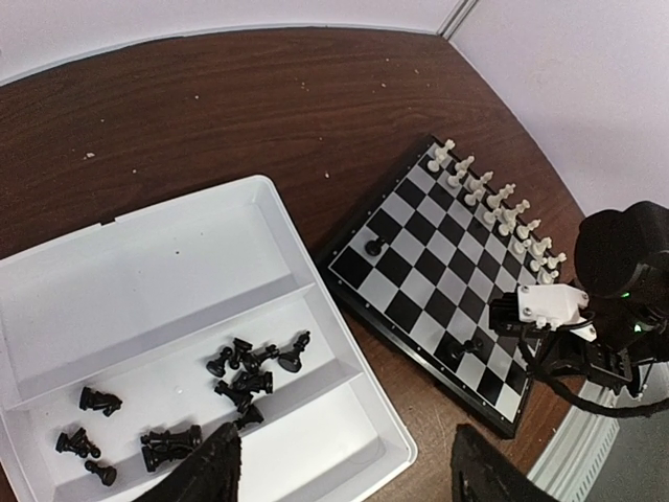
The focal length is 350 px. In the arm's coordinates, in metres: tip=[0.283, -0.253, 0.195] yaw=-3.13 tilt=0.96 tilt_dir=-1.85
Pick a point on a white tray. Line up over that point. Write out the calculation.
White tray: at (119, 307)
Going straight down, the gripper lands at: (258, 431)
Gap right in the image ≈ -0.121 m
Gap up in the image ≈ 0.080 m
Image right, in the arm's axes = (cos(yaw), sin(yaw)) = (cos(-3.13), sin(-3.13)) = (-1.000, -0.012)
Image up, in the arm's axes = (-sin(yaw), cos(yaw)) = (0.012, -1.000)
Move = gap right × image right + gap up × image up = -0.121 × (-1.000, -0.012) + 0.080 × (0.012, -1.000) = (0.122, -0.079) m
Goal = tip + move = (0.283, -0.253) + (0.122, -0.079) = (0.405, -0.332) m
Length of the move = √(0.122² + (-0.079)²) = 0.145 m
Already lined up (within 0.02 m)? 0.145 ≥ 0.02, so no
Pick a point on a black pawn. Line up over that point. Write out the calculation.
Black pawn: at (108, 473)
Going straight down, the gripper lands at: (258, 431)
Gap right in the image ≈ -0.112 m
Gap up in the image ≈ -0.047 m
Image right, in the arm's axes = (cos(yaw), sin(yaw)) = (cos(-3.13), sin(-3.13)) = (-1.000, -0.012)
Image up, in the arm's axes = (-sin(yaw), cos(yaw)) = (0.012, -1.000)
Move = gap right × image right + gap up × image up = -0.112 × (-1.000, -0.012) + (-0.047) × (0.012, -1.000) = (0.111, 0.048) m
Goal = tip + move = (0.283, -0.253) + (0.111, 0.048) = (0.394, -0.205) m
Length of the move = √(0.111² + 0.048²) = 0.121 m
Already lined up (within 0.02 m)? 0.121 ≥ 0.02, so no
